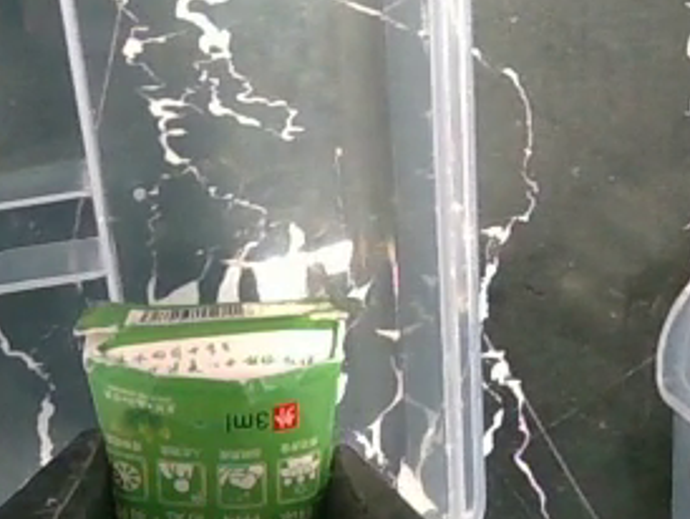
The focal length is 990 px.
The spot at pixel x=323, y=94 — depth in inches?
approximately 6.8in

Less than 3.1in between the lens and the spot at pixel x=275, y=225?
nope

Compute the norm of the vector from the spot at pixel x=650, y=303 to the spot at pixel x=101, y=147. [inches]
approximately 4.3in

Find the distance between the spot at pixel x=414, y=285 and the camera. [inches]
approximately 7.3in

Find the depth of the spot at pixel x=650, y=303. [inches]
approximately 7.9in

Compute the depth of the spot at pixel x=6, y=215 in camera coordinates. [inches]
approximately 6.5in

